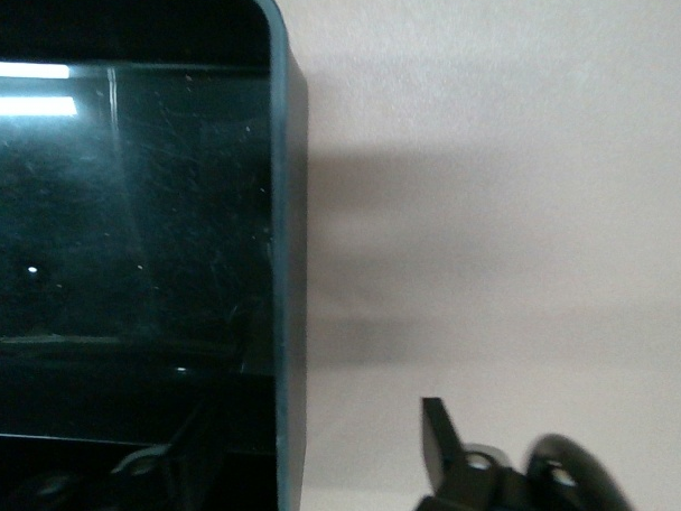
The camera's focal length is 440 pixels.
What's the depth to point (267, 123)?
About 21.4 centimeters.
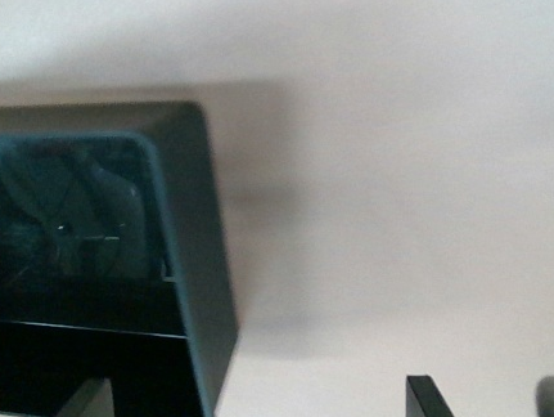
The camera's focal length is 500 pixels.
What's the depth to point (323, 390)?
About 46.7 centimeters.
